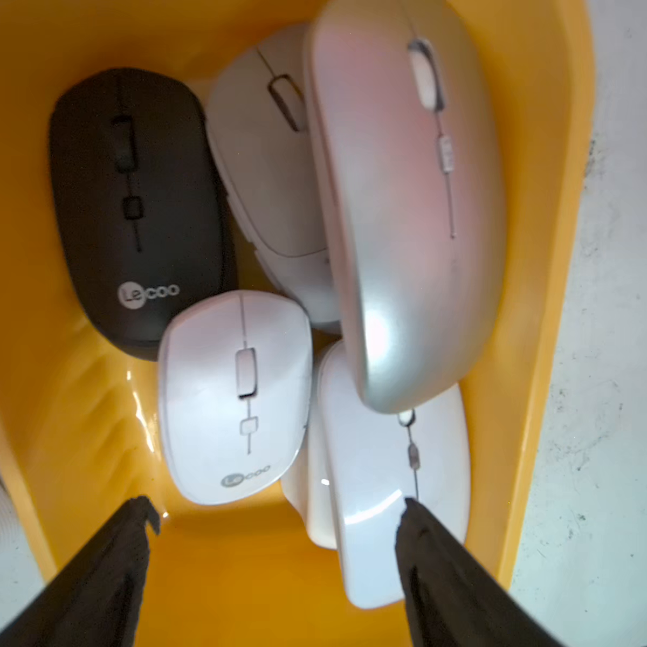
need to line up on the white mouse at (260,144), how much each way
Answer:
Move 0.003m left and 0.082m up.
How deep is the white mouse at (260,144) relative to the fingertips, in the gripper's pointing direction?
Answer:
Roughly 0.064m.
